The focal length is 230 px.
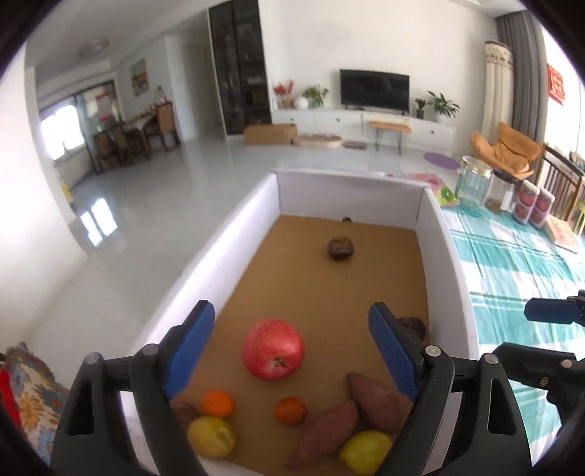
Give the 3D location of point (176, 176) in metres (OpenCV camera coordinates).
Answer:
(-1.326, -0.770, 2.332)

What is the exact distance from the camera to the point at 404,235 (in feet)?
1.268

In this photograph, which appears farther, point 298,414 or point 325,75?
point 325,75

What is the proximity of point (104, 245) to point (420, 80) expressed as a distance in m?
3.748

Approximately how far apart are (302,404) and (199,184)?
222.9 centimetres

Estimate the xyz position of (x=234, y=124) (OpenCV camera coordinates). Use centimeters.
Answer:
(-79.7, -171.8, 290.4)

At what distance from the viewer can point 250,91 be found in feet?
8.339

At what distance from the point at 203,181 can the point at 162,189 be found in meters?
0.512

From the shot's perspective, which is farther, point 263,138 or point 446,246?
point 263,138

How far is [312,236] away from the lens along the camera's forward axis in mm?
407

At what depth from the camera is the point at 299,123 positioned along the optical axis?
2.617 metres

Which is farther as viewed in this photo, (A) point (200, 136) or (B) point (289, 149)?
(A) point (200, 136)

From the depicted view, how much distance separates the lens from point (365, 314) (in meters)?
0.276

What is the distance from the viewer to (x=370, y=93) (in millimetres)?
2168

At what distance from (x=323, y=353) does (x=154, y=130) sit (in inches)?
165.15

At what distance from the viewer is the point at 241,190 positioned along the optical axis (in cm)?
185.9

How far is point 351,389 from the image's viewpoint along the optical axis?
18.8cm
